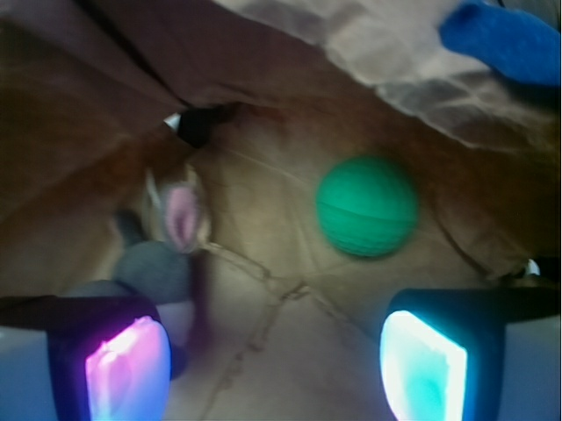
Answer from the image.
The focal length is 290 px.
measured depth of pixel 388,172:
11.1 centimeters.
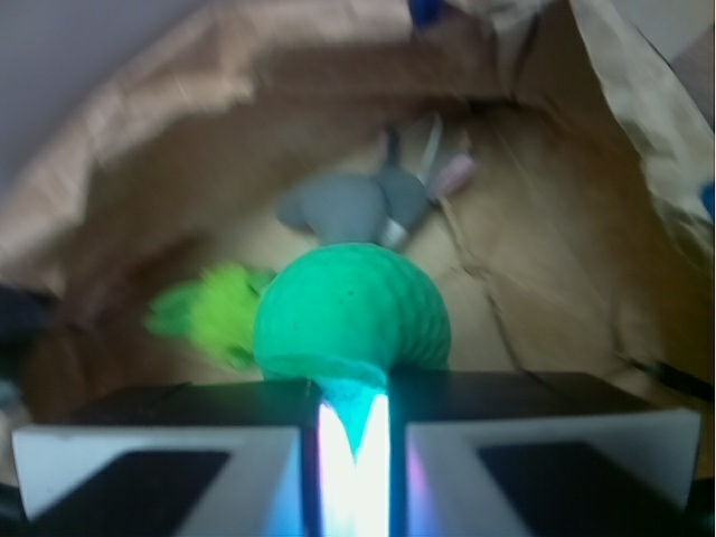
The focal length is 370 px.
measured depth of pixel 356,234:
14.8 centimeters.
